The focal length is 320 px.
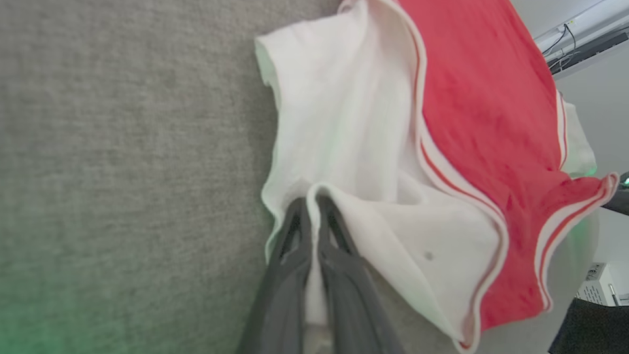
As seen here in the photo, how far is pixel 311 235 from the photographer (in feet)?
0.272

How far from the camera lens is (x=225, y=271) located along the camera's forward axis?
0.081m

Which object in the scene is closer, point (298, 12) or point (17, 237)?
point (17, 237)

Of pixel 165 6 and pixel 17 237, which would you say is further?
pixel 165 6

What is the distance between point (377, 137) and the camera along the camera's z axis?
0.116 meters

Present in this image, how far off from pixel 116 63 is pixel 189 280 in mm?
52

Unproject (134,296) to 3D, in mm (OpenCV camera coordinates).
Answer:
(-37, 25, 68)

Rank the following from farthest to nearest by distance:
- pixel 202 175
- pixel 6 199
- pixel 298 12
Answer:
pixel 298 12 → pixel 202 175 → pixel 6 199

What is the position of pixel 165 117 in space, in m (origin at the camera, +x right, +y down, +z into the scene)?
(-0.036, -0.014, 0.077)

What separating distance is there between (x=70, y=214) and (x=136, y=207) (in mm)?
12

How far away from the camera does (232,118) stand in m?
0.088

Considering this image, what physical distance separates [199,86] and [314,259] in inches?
2.09

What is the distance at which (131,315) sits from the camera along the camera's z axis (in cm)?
6.7

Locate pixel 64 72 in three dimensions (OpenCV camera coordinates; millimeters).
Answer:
(-52, -22, 65)

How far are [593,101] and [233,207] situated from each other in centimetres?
148.2

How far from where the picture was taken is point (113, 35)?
0.073 metres

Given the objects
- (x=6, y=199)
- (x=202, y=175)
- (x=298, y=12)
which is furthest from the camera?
(x=298, y=12)

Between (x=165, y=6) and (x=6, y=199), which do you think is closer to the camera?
(x=6, y=199)

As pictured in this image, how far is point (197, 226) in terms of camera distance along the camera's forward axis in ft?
0.256

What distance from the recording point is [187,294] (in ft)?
0.244

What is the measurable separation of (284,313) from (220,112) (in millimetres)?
52

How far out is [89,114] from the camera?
6.7 cm

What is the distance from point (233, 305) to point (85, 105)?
56 mm
